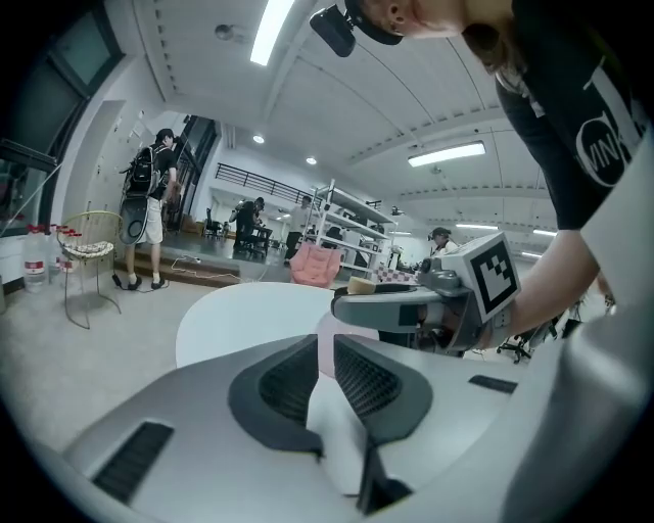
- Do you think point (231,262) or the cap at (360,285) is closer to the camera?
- The cap at (360,285).
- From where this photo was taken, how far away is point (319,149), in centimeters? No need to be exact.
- 282cm.
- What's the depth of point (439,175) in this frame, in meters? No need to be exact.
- 2.15m.
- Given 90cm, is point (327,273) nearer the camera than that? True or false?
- False.
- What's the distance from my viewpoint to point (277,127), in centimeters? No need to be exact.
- 224cm.
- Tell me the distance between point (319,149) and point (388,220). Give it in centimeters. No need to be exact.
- 216cm.
